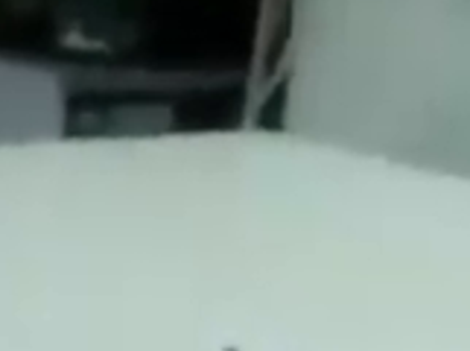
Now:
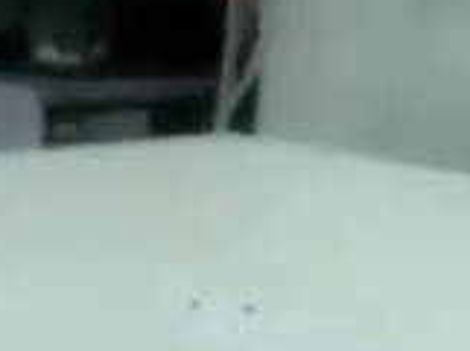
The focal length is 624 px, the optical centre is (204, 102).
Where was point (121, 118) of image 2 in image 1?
[145, 110]
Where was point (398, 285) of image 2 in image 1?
[469, 326]
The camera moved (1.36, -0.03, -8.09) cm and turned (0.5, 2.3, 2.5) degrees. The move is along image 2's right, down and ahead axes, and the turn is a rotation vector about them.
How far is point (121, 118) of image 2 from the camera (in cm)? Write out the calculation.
Match in image 1: (145, 110)
Lens distortion: small
With the camera's turn undone = (145, 110) rotated by (-0.5, -2.3, -2.5) degrees = (120, 119)
Shift in x = 120 - 121 = -1 px, too small to triangulate
Depth ~ 236.8 cm
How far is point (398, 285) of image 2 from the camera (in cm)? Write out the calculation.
Match in image 1: (469, 326)
Lens distortion: too large to triangulate
Depth ~ 43.2 cm
